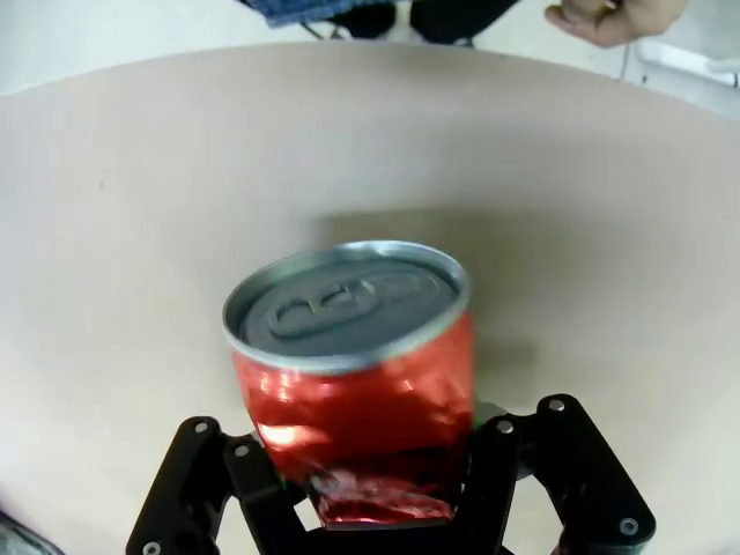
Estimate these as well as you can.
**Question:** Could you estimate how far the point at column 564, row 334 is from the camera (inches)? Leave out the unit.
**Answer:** 5.0

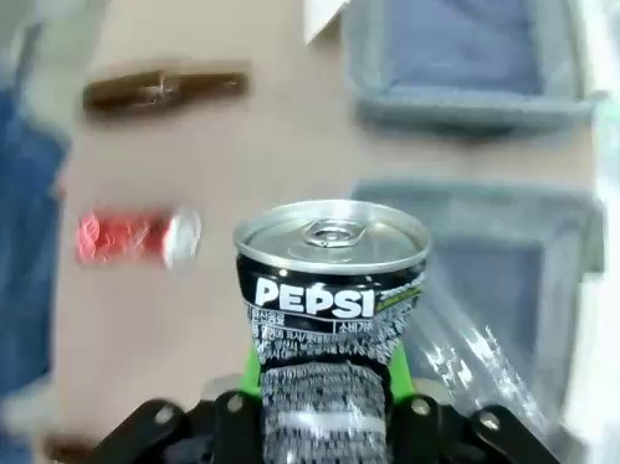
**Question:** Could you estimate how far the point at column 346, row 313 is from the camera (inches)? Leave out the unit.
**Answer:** 4.5

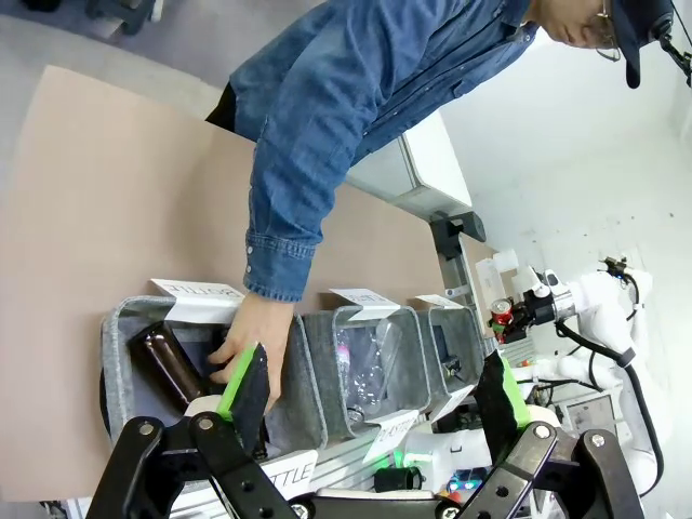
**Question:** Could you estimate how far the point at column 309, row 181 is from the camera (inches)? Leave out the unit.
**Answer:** 18.3

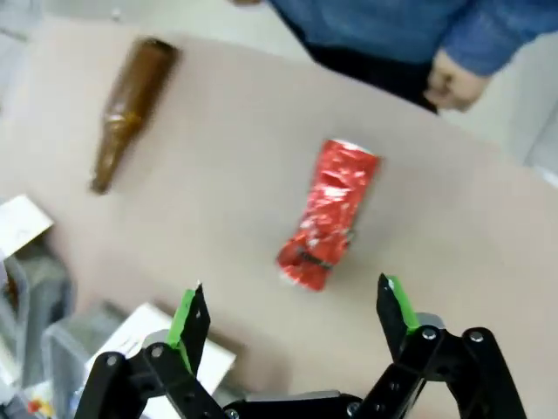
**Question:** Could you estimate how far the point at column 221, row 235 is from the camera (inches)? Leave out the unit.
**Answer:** 12.3

